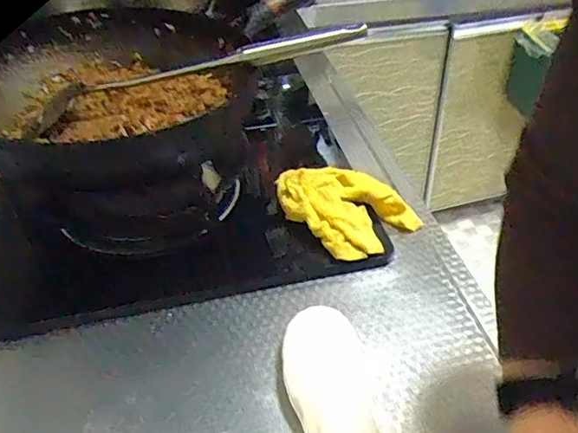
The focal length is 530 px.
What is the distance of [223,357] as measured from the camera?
474mm

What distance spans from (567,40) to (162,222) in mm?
416

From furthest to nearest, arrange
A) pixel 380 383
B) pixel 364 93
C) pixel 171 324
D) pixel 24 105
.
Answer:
1. pixel 364 93
2. pixel 24 105
3. pixel 171 324
4. pixel 380 383

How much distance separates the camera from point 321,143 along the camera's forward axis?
1.941 m

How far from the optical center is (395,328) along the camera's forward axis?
483 millimetres

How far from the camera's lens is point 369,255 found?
53.4 cm

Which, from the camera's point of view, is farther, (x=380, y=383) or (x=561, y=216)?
(x=380, y=383)

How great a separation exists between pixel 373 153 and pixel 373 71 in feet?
1.074

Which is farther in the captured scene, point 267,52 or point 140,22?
point 140,22

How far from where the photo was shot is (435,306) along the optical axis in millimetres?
502

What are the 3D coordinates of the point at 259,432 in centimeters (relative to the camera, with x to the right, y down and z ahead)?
(-2.3, 17.0, 41.9)

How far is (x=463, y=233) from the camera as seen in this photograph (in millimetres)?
1650

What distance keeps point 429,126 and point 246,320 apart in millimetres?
1104

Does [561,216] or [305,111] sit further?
[305,111]

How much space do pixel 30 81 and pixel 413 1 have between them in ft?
2.930

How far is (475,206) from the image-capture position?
1.658m

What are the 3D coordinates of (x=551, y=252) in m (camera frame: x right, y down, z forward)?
(0.172, 0.024, 0.338)

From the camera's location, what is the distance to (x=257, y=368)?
18.30 inches

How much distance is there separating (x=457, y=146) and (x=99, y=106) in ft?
3.809

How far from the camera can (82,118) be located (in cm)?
56.7

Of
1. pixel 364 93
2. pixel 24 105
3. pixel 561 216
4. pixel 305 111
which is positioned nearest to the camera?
pixel 561 216

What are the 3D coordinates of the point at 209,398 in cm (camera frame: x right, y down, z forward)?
(-6.6, 15.1, 44.3)

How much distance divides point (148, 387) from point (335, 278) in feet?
0.663
